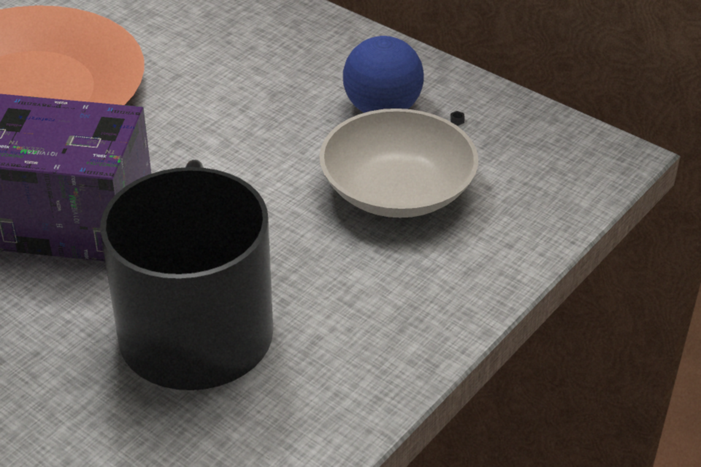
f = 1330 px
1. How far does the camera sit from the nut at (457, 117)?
Roughly 0.939 meters from the viewpoint.
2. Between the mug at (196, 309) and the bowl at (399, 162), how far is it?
Close to 0.238 meters.
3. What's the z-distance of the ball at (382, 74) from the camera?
About 0.899 meters.
